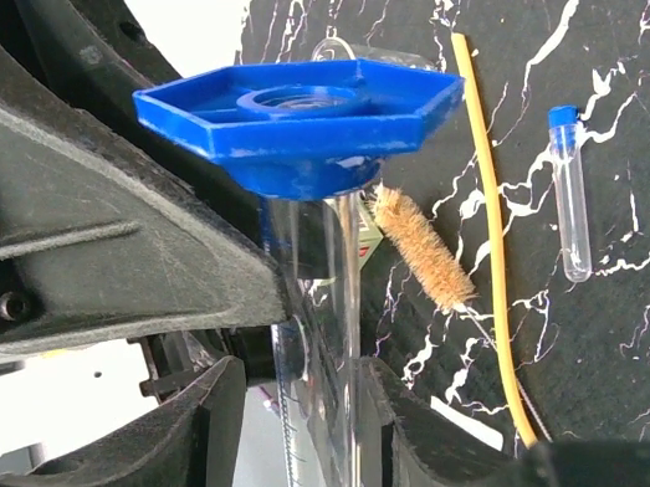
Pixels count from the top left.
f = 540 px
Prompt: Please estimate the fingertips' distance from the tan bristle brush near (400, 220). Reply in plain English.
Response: From the end effector fingertips to the tan bristle brush near (400, 220) it is 216 mm.

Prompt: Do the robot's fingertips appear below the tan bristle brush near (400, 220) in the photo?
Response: Yes.

